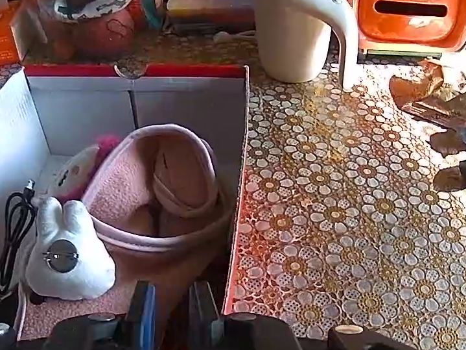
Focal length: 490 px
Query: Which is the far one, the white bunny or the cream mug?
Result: The cream mug
